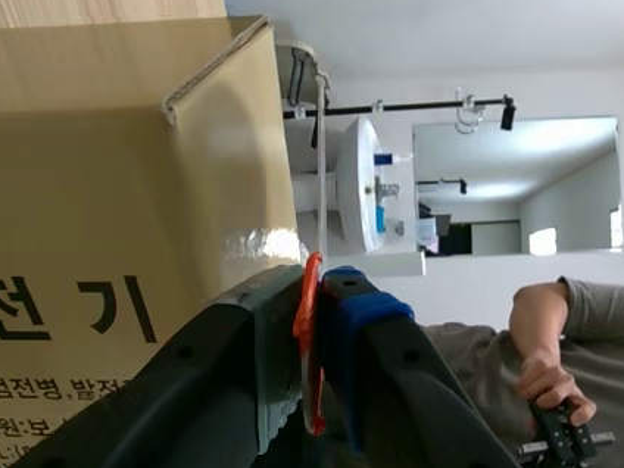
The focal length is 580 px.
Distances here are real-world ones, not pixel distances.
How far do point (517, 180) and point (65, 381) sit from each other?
2.710m

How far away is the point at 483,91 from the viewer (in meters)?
2.369

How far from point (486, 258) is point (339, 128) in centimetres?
81.3

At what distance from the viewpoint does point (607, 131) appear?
2285 millimetres

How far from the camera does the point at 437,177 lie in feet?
9.029

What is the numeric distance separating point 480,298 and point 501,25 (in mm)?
1058

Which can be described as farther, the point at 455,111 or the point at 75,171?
the point at 455,111

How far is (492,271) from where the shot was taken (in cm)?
234.7

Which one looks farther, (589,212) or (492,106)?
(589,212)

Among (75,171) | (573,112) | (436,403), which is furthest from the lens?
(573,112)

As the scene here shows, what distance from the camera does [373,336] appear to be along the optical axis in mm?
95

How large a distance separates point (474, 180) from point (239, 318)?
8.985ft

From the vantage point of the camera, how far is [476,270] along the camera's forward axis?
7.745 feet

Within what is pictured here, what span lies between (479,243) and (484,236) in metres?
0.047

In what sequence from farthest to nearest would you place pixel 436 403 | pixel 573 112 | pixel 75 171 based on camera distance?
1. pixel 573 112
2. pixel 75 171
3. pixel 436 403

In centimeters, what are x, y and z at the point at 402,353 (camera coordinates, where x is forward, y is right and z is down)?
(9.0, 1.4, 1.9)

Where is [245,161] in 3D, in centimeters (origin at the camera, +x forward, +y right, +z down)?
(16.8, -1.9, -2.0)

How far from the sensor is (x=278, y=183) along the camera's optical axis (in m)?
0.206

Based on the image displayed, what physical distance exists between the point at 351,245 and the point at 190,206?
2183mm

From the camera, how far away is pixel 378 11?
1.897 metres

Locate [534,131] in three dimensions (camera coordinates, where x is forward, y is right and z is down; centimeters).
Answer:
(236.1, 93.3, -43.0)

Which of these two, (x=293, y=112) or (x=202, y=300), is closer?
(x=202, y=300)

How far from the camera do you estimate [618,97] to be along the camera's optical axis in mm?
2245
